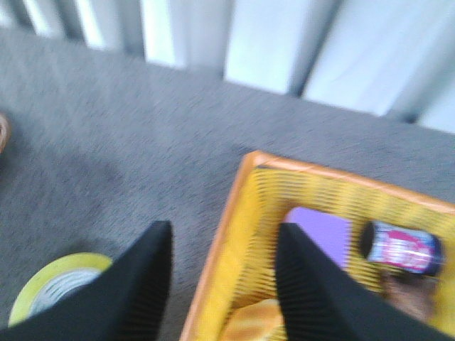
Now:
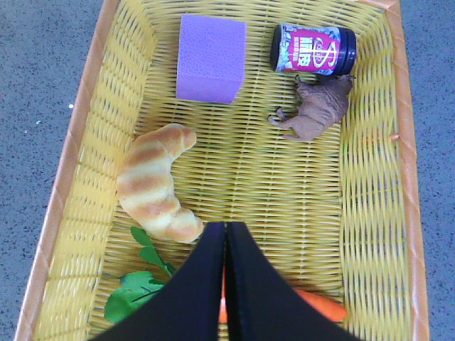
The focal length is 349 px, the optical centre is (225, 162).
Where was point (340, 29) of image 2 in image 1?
[429, 236]
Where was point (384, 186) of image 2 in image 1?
out of view
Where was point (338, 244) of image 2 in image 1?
out of view
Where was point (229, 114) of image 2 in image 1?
hidden
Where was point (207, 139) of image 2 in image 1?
hidden
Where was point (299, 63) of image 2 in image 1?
[391, 260]
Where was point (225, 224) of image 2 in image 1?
on the gripper
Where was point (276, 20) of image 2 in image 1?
[368, 214]
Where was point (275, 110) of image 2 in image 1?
hidden
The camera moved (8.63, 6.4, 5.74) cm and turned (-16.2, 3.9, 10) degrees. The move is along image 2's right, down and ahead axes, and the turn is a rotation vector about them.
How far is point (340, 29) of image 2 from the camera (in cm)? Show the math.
In image 1: (429, 236)
Lens distortion: small
Corrected for the turn = (429, 236) rotated by (16.2, -3.9, -10) degrees = (398, 103)
Disparity in y = 103 - 29 = 74 px
Pixels from centre = 103 - 162 = -59 px
Depth = (focal length * move down - pixels from centre * move ahead) / disparity = (349 * 6.4 - (-59) * 5.74) / 74 = (2233.6 - (-338.66)) / 74 = 2572.26 / 74 = 34.8 cm
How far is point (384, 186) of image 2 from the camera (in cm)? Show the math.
In image 1: out of view, so can't triangulate
Depth by eye ~ 31.5 cm
